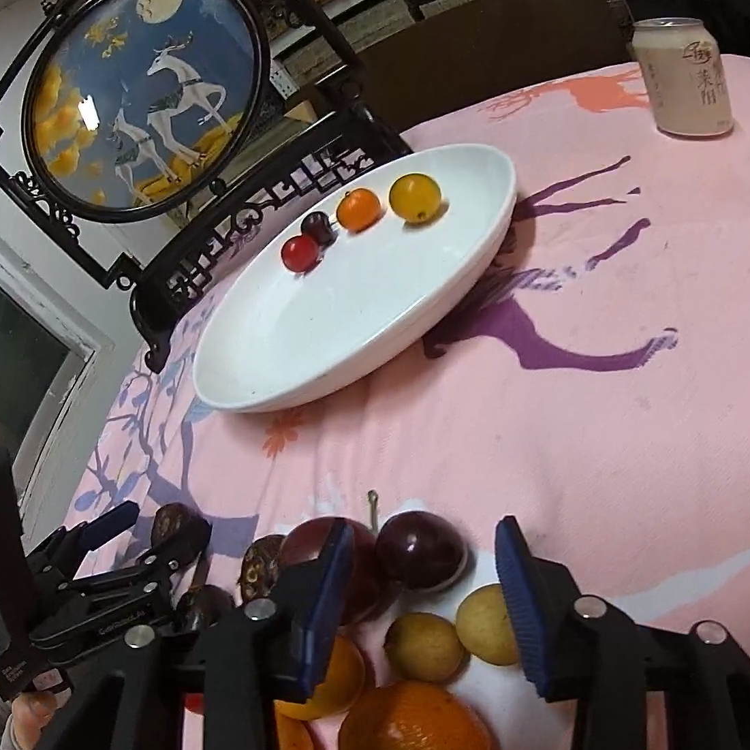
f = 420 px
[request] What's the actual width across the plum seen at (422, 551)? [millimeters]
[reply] 30 millimeters.
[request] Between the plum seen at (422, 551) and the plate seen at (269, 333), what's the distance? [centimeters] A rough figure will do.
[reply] 23 centimeters.
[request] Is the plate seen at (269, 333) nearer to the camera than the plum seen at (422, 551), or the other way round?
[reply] The plum.
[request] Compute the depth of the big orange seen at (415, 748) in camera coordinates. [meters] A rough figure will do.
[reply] 0.08 meters.
